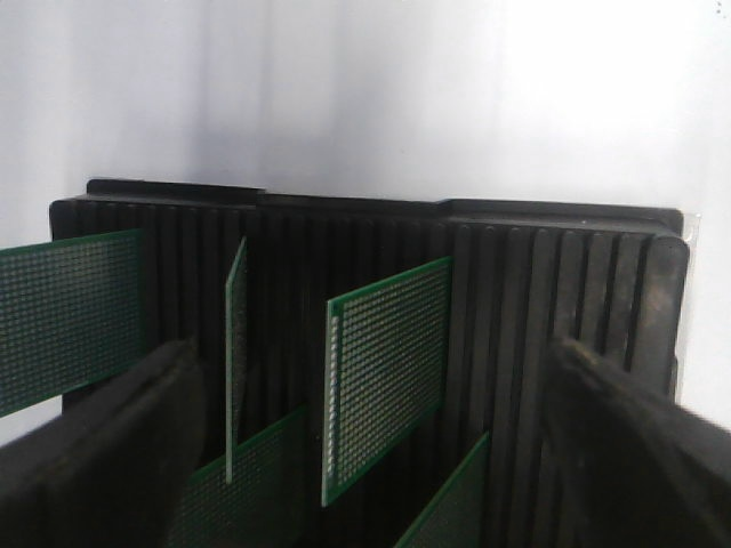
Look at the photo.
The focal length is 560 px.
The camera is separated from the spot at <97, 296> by 22.7cm.
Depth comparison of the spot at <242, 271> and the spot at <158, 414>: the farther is the spot at <242, 271>.
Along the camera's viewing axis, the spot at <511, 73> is 23.8cm out.
